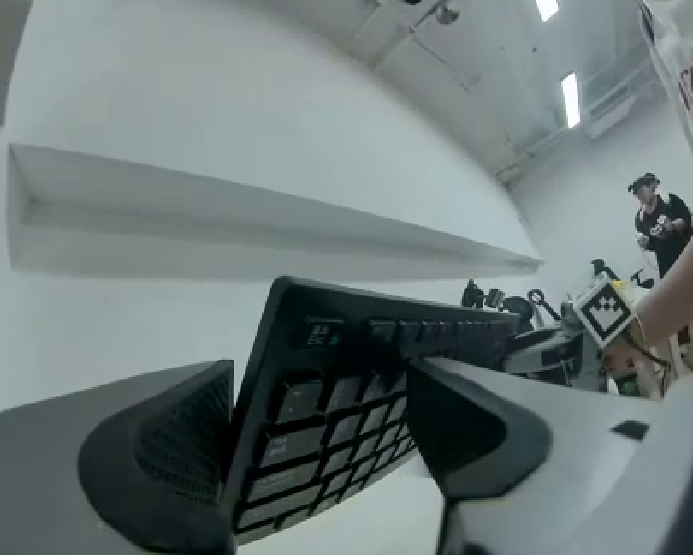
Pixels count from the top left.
The estimated distance from the surface at (187, 12) to the surface at (329, 52) is 992 mm.
In this photo, of the surface at (276, 155) and the surface at (173, 319), the more distant one is the surface at (276, 155).
The z-distance from the camera to the surface at (339, 21) is 1269 mm.
